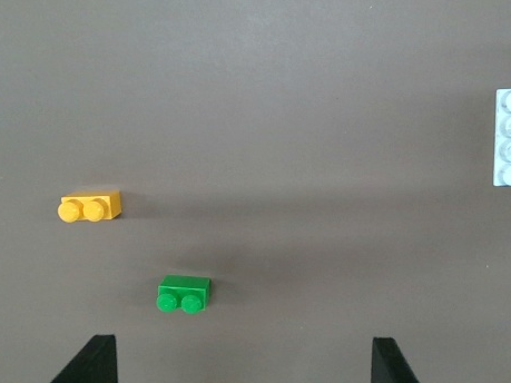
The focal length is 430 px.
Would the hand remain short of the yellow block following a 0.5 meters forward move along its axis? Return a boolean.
False
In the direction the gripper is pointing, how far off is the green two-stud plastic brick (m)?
That'd be 0.393 meters.
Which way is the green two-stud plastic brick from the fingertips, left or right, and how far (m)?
Probably 0.104 meters to the left.
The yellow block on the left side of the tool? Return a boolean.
True
